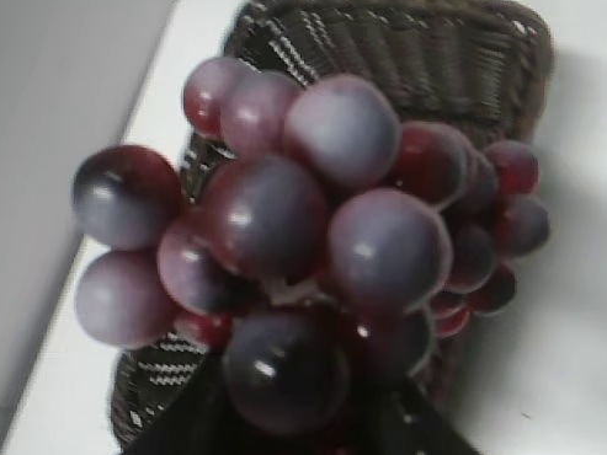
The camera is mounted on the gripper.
Of pixel <216, 363> and pixel <592, 267>, the one with the larger depth is pixel <592, 267>.
Seen from the camera, the grape at <309, 230> lies at a depth of 96 millimetres.
Depth comparison of pixel <333, 400> and pixel <44, 101>: the farther is pixel <44, 101>.
